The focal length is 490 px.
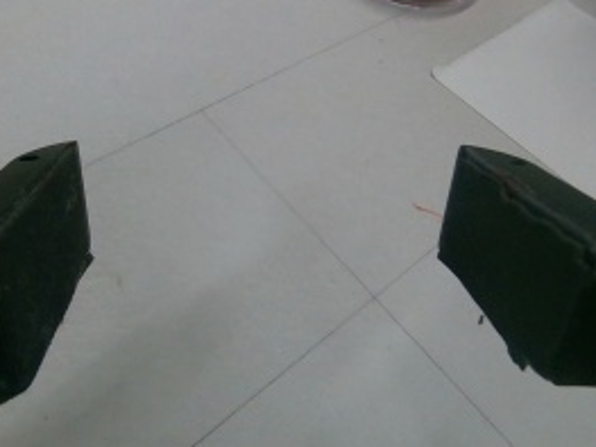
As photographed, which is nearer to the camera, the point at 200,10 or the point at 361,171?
the point at 361,171

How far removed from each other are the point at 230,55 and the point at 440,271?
11.7 centimetres

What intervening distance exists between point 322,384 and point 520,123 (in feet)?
0.470

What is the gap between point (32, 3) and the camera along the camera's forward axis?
0.631 feet

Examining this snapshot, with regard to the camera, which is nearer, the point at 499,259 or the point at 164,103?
the point at 499,259

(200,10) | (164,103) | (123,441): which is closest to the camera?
(123,441)

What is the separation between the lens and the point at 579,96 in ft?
0.770

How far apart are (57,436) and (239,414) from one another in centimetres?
4.6

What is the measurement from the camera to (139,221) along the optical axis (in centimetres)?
15.3

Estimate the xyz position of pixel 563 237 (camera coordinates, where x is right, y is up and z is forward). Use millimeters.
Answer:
(38, -2, 77)

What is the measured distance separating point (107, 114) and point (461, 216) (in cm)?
12.9

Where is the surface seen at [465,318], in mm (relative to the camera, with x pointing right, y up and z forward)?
(52, -30, 162)

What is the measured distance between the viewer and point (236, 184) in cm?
16.9

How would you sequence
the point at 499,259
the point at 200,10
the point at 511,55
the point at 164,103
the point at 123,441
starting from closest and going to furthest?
the point at 499,259, the point at 123,441, the point at 164,103, the point at 200,10, the point at 511,55

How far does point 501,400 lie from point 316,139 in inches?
4.10

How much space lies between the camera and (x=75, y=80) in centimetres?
17.6

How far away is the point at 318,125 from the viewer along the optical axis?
191 millimetres

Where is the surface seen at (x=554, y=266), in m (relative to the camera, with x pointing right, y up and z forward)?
(0.038, -0.006, 0.079)

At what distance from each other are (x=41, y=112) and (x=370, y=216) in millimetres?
122

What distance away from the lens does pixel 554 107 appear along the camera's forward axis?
0.227 metres

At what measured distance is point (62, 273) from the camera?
8.9cm

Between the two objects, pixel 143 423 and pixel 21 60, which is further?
pixel 21 60

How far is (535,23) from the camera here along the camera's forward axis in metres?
0.258
